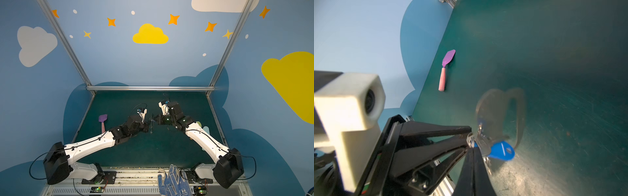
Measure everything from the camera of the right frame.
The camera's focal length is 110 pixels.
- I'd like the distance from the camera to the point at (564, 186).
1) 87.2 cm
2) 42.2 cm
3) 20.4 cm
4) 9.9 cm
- 3)
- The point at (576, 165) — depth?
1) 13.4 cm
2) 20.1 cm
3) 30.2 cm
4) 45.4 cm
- 2)
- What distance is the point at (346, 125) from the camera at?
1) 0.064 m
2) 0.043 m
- 1)
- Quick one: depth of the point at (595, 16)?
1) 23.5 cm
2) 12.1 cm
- 1)
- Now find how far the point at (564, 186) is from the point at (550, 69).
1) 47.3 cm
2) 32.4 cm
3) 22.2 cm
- 3)
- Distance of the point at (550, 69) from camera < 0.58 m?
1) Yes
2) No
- 1)
